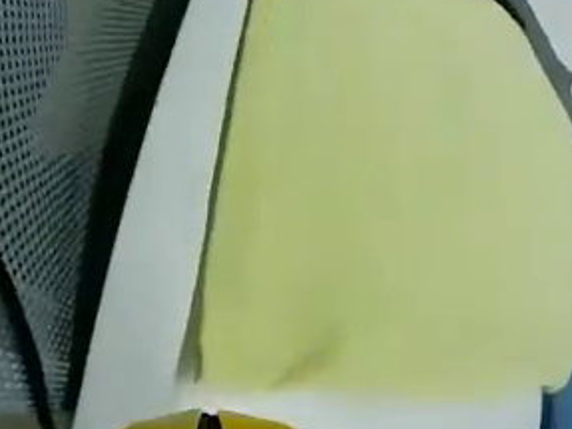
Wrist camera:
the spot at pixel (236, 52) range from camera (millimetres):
186
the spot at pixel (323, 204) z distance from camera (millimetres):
178
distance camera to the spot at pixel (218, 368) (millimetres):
137
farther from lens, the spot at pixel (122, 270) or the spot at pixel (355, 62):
spot at pixel (355, 62)
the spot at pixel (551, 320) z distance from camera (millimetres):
239
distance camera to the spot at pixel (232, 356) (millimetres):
140
